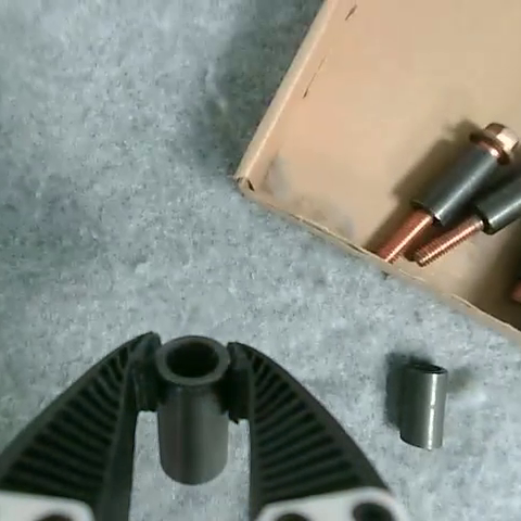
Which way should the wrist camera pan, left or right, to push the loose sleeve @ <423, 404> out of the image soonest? Left.
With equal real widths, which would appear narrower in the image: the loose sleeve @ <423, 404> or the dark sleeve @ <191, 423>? The loose sleeve.
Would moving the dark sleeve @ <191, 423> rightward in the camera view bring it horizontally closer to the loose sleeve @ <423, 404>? Yes.
